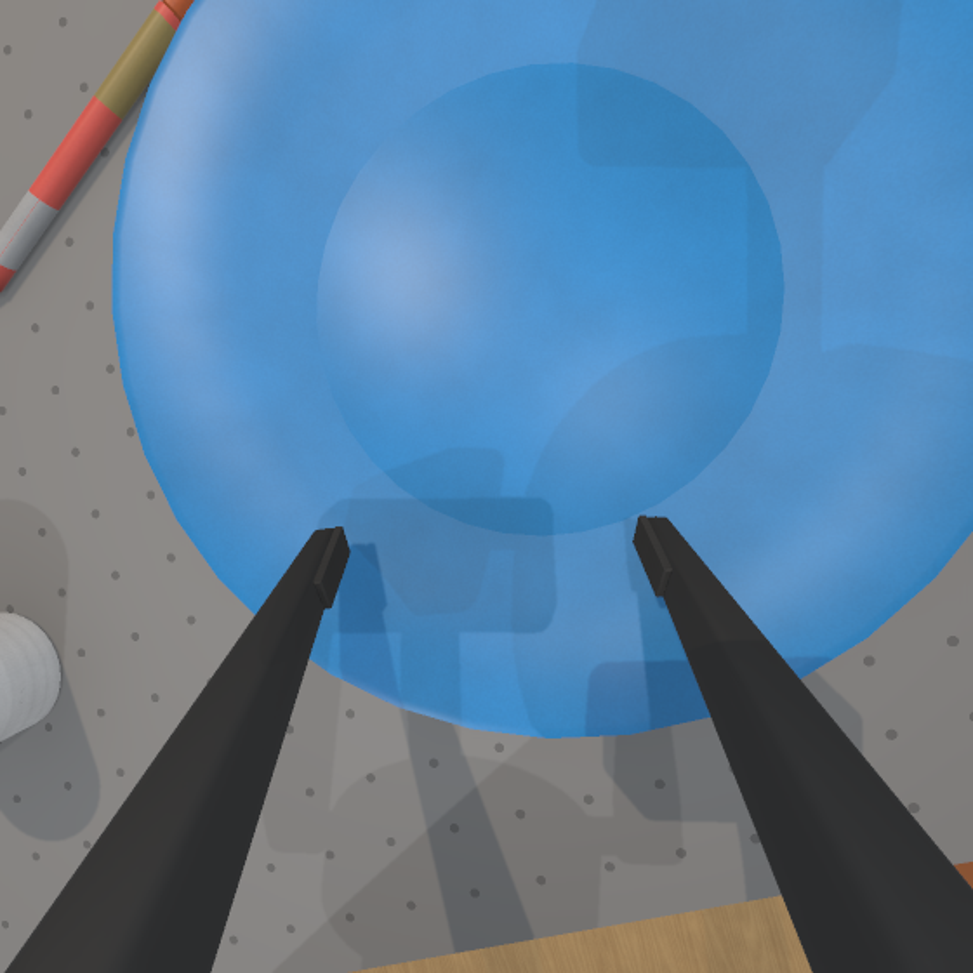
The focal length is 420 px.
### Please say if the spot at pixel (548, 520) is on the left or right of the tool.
Right.

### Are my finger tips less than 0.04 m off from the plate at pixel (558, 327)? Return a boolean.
False

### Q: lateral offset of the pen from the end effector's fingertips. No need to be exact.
0.13 m to the left.

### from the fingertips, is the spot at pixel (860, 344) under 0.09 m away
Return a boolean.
False

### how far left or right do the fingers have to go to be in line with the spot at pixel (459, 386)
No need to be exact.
0.01 m to the left.

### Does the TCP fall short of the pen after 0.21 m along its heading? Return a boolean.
False

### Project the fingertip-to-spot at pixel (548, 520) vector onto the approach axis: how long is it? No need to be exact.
0.01 m.

